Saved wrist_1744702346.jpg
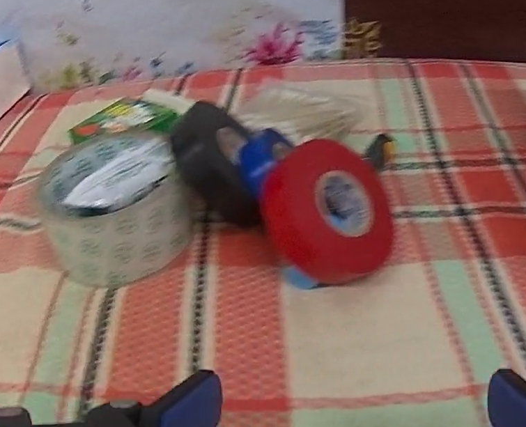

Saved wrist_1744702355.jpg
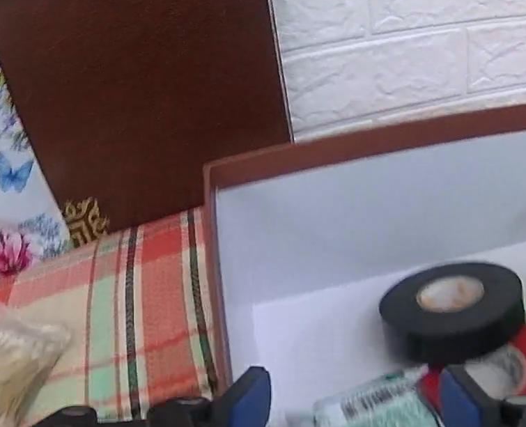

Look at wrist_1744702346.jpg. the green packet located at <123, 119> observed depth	36 centimeters.
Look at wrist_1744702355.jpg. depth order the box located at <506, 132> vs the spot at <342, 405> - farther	The box located at <506, 132>.
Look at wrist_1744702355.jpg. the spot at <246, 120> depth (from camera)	41 centimeters.
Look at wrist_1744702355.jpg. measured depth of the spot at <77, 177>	40 centimeters.
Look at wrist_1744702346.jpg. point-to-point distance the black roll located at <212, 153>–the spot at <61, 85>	32 centimeters.
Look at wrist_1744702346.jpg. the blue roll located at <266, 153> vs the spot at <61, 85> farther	The spot at <61, 85>.
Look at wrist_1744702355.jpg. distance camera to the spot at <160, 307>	34 centimeters.
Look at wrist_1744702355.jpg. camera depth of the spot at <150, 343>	32 centimeters.
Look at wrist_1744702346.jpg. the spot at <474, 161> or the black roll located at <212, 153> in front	The black roll located at <212, 153>.
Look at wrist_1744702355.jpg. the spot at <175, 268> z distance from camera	37 centimeters.
